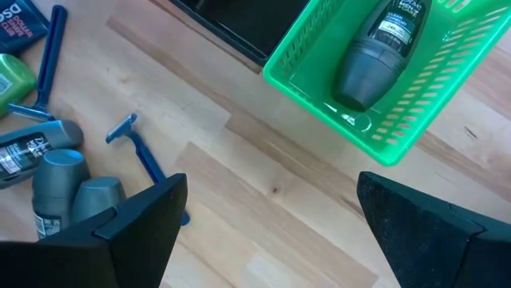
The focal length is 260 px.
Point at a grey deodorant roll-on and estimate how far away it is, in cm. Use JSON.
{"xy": [61, 173], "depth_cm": 22.5}
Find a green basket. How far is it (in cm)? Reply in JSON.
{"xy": [467, 24], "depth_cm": 20.0}
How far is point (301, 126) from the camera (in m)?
0.238
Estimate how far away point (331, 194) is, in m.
0.238
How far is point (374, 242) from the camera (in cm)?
23.7
